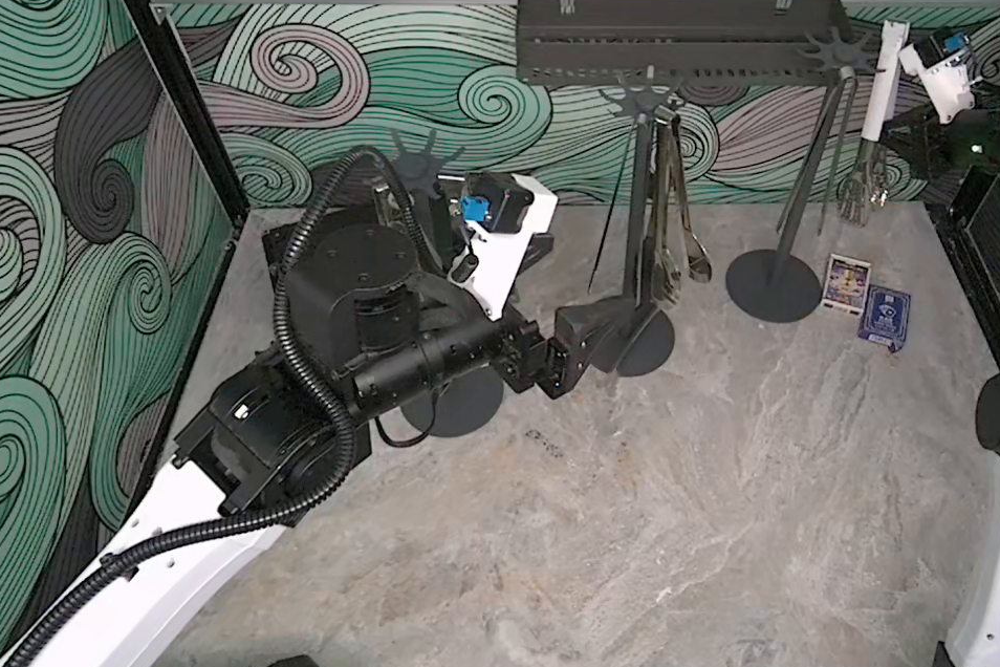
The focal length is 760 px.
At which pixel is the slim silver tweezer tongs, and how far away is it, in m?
(869, 174), 0.877 m
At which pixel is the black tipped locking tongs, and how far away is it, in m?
(667, 131), 0.752 m
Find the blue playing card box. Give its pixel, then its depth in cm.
(885, 317), 107.7 cm
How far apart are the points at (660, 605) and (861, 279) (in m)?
0.565
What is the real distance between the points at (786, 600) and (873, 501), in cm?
17.0
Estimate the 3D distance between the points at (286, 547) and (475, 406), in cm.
27.9
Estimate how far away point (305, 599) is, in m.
0.851
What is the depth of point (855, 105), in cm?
83.6
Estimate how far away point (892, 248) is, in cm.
120.0
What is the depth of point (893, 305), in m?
1.090
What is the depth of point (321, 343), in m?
0.421
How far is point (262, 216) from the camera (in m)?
1.233
